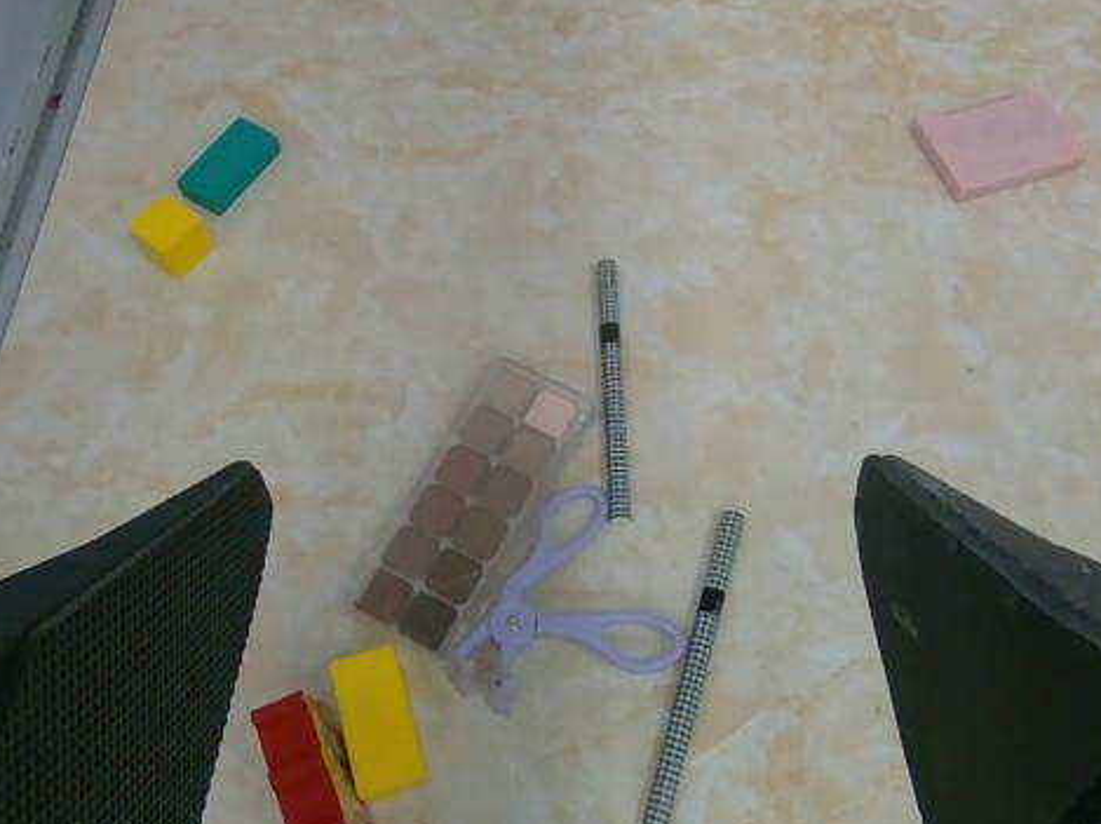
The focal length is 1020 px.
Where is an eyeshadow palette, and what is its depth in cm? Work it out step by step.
Pixel: (458, 536)
Edges: (395, 626), (557, 384)
Size in pixels = √((557 − 395)² + (626 − 384)²) = 291 px
Actual size ≈ 12.6 cm
Depth = focal length × actual size ÷ size in pixels = 1020 × 12.6 ÷ 291 = 44.2 cm
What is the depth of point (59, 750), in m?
0.09
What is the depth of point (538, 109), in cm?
54.4
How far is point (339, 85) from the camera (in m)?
0.55
